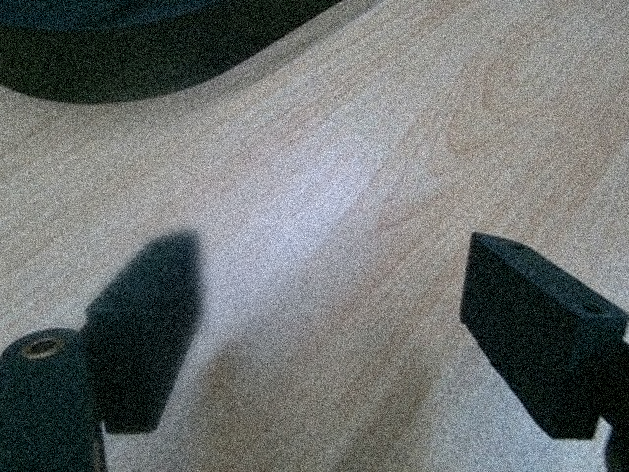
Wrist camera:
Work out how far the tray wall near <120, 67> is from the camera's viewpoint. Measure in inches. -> 6.0
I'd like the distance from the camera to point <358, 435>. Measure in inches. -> 4.2
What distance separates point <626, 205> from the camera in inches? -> 5.9
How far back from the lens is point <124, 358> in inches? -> 2.5
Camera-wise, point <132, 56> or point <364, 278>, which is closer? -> point <364, 278>
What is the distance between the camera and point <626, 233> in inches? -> 5.7
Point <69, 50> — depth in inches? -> 5.7
